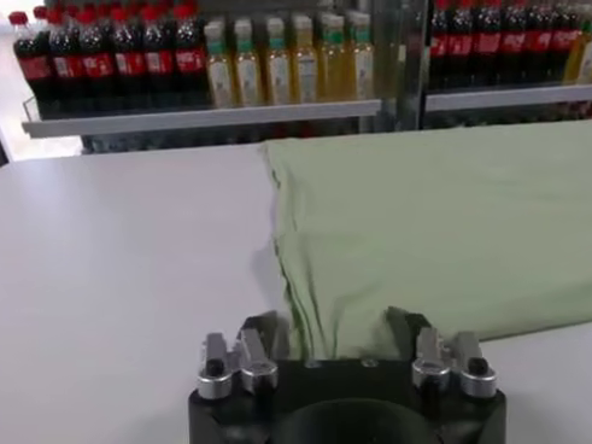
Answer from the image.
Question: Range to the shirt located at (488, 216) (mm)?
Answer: 344 mm

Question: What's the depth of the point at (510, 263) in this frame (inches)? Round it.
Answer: 11 in

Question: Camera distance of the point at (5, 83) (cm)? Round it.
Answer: 149 cm

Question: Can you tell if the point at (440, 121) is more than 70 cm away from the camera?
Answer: yes

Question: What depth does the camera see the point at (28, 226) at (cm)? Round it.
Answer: 36 cm

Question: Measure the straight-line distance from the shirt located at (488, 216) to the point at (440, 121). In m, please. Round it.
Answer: 1.04 m

